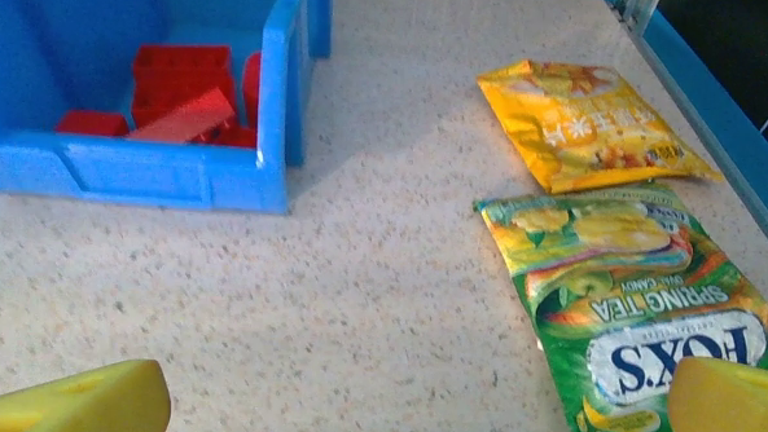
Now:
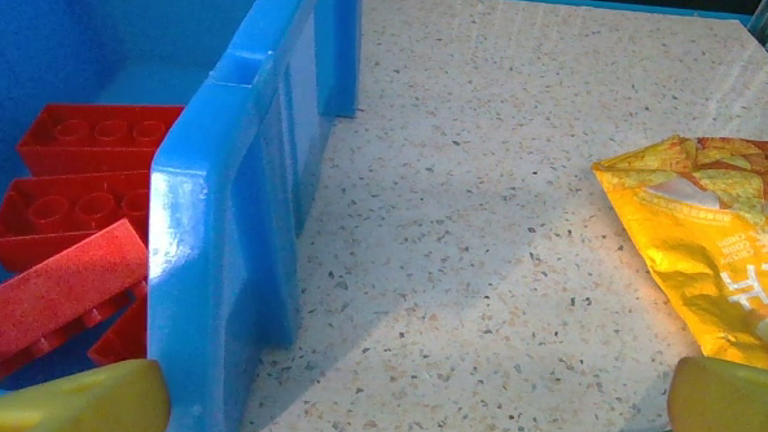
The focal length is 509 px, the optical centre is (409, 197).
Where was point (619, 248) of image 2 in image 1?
[492, 125]
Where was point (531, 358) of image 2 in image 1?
[434, 173]
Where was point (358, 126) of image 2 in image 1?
[332, 62]
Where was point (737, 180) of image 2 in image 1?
[558, 82]
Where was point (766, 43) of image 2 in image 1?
[623, 11]
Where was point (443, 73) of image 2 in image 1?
[388, 31]
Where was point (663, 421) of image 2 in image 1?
[502, 197]
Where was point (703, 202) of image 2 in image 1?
[535, 92]
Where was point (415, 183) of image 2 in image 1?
[369, 93]
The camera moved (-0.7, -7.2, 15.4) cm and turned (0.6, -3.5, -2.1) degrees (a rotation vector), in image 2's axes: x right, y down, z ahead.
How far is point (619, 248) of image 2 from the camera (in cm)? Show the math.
Same point in image 1: (492, 125)
Lens distortion: small
Without the rotation = (492, 125) rotated by (-0.6, 3.5, 2.1) degrees = (527, 133)
Shift in y = 133 − 248 = -115 px
Pixels from centre = 133 − 197 = -64 px
Depth = (focal length × move down − pixels from centre × move ahead) ÷ shift = (509 × (-7.2) − (-64) × 15.4) ÷ (-115) = (-3664.8 − (-985.6)) ÷ (-115) = -2679.2 ÷ (-115) = 23.3 cm
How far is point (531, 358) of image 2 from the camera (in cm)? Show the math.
Same point in image 1: (434, 173)
Lens distortion: small
Without the rotation = (434, 173) rotated by (-0.6, 3.5, 2.1) degrees = (466, 180)
Shift in y = 180 − 358 = -178 px
Pixels from centre = 180 − 197 = -17 px
Depth = (focal length × move down − pixels from centre × move ahead) ÷ shift = (509 × (-7.2) − (-17) × 15.4) ÷ (-178) = (-3664.8 − (-261.8)) ÷ (-178) = -3403 ÷ (-178) = 19.1 cm
